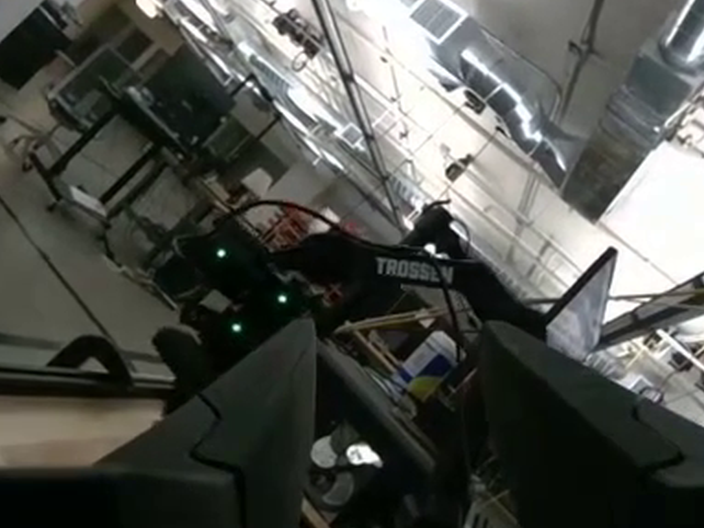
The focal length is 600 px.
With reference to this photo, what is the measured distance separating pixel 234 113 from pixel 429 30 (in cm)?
176.1

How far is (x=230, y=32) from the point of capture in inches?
168.34

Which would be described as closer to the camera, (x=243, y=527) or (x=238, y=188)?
(x=243, y=527)

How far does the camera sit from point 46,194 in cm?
359.7

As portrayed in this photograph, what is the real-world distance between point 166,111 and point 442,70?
2.036 m

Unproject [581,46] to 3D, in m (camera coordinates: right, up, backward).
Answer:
(1.044, 0.988, -2.669)

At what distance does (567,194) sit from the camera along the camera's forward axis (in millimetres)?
3195

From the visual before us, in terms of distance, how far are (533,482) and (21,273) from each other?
9.810 ft

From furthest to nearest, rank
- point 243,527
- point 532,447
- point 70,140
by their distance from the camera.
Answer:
point 70,140
point 532,447
point 243,527

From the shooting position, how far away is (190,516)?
44 mm

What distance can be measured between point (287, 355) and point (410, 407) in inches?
52.82

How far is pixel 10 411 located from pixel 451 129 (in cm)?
371.9

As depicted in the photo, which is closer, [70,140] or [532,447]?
[532,447]

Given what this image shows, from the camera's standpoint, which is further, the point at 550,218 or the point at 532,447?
the point at 550,218

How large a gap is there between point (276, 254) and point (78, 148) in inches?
145.87

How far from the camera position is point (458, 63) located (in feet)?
9.864

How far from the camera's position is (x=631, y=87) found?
2.230 m

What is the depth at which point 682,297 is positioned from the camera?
8.160 ft

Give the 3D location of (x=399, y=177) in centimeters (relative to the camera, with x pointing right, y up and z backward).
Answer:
(34.3, 62.6, -428.7)

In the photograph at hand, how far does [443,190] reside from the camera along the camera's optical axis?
4.253 meters

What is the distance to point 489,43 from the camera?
2.953m

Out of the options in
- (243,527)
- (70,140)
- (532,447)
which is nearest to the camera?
(243,527)

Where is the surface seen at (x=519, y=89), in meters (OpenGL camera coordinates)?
(0.839, 0.878, -2.962)
